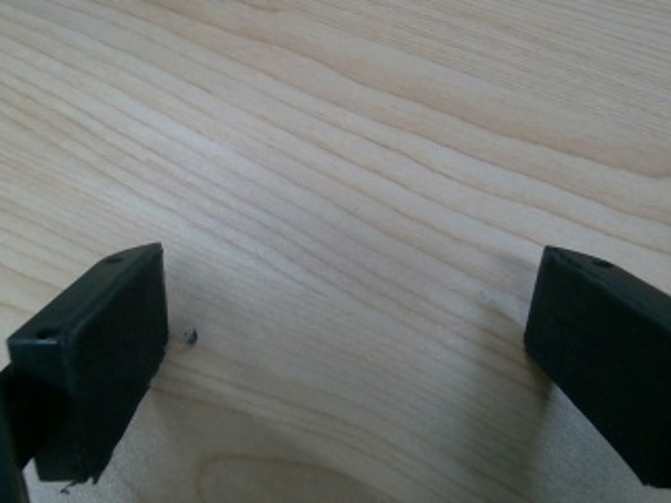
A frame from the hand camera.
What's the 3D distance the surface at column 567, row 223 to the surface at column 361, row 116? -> That's roughly 62 mm.
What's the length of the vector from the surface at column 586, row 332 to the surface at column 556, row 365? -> 10 mm
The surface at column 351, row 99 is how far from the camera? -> The camera is 137 mm from the surface at column 351, row 99.
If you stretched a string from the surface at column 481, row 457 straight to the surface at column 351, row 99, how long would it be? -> approx 100 mm
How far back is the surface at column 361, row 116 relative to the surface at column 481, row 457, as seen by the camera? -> 41 mm.
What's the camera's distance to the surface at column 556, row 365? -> 84 mm or so.
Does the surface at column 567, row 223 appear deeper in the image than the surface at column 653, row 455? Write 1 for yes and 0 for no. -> 1
